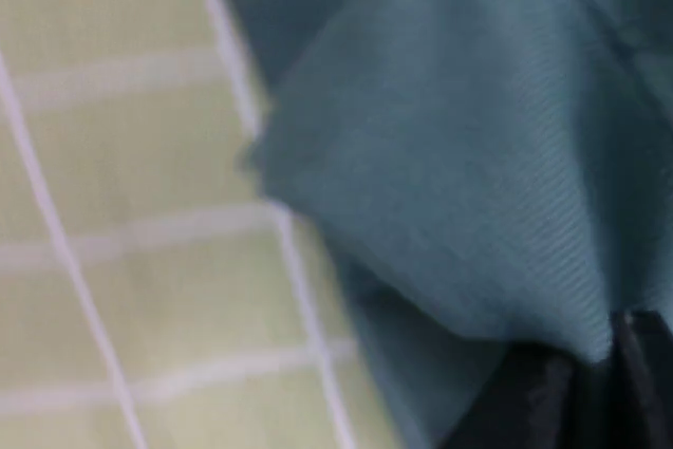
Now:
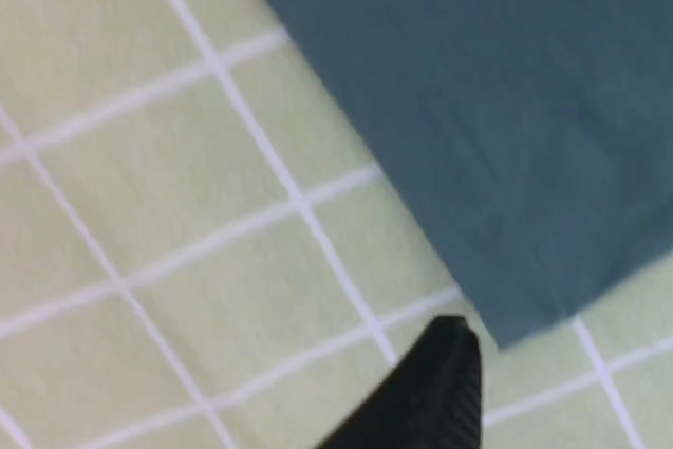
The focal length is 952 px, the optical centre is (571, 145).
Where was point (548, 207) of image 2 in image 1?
out of view
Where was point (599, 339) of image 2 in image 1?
out of view
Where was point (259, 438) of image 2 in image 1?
out of view
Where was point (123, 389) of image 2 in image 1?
out of view
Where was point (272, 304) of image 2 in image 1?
out of view
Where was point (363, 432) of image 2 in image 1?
on the gripper
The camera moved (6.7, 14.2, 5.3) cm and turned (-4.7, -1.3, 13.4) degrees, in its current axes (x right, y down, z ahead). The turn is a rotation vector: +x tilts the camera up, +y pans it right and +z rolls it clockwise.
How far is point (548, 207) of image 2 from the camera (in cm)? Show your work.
In image 1: out of view, so can't triangulate
Estimated depth ≈ 23.3 cm
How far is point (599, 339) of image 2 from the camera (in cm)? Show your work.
In image 1: out of view, so can't triangulate
Estimated depth ≈ 24.8 cm
